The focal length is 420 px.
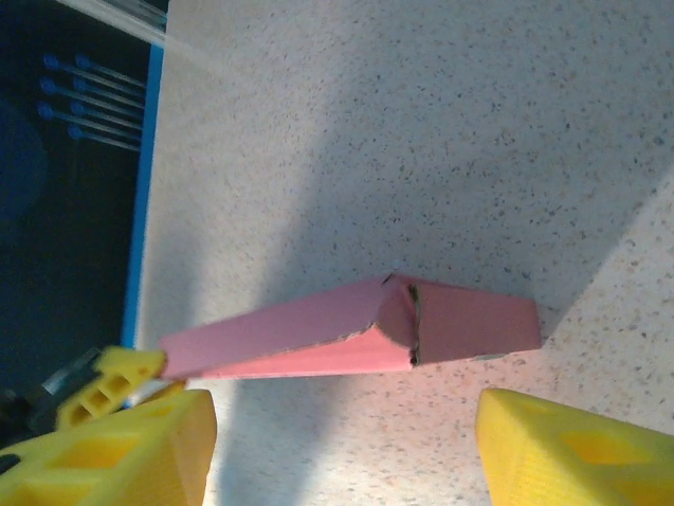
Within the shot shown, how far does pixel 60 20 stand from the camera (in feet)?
2.008

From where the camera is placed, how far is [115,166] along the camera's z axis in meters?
0.663

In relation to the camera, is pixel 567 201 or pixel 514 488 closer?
pixel 514 488

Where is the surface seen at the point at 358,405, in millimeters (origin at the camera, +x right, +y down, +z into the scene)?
(16, 117, 314)

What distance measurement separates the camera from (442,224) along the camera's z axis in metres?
0.282

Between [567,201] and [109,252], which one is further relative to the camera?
[109,252]

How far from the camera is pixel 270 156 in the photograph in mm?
426

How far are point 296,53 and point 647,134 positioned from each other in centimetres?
31.7

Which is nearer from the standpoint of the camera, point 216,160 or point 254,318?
point 254,318

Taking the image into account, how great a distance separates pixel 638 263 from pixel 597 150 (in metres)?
0.064

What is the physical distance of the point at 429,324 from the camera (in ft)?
0.477

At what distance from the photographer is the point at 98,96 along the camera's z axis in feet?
2.124

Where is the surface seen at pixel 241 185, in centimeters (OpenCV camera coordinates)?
(-10.4, -7.4, 45.6)

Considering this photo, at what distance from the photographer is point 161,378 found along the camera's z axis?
247 mm

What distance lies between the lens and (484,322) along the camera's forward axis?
17.9 centimetres

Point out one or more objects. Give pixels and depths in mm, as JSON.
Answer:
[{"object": "box", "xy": [347, 331], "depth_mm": 142}]

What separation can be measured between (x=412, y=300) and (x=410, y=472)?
0.191 metres

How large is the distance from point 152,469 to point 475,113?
27.3 centimetres
